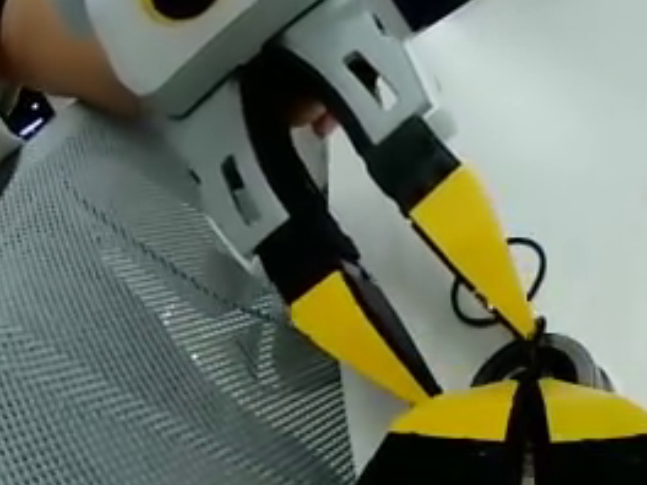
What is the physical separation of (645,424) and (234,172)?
0.142m

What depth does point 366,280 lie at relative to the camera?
0.155 metres

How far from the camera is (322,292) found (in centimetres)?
14.8

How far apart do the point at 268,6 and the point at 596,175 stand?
0.151 metres

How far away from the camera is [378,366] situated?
14.1 cm

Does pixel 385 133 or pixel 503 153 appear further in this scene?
pixel 503 153

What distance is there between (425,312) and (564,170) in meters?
0.091

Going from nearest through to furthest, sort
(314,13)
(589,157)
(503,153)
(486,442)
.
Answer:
(486,442) < (314,13) < (589,157) < (503,153)

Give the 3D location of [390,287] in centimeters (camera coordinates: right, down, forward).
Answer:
(3.2, 2.2, 24.9)

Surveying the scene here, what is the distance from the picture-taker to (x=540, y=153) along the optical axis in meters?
0.239

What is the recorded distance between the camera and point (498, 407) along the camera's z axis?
90mm

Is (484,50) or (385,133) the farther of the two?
(484,50)

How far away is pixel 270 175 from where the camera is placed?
16.6cm

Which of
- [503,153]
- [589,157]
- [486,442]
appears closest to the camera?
[486,442]

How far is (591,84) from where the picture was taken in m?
0.248

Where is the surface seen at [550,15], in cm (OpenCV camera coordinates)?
(17.9, -18.5, 36.2)

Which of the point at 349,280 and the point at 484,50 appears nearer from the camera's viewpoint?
the point at 349,280

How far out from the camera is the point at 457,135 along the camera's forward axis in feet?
1.034

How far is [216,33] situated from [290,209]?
2.33 inches

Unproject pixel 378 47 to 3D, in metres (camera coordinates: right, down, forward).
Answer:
(0.016, -0.061, 0.156)

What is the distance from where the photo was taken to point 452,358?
0.187 metres

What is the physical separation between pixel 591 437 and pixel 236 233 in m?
0.121
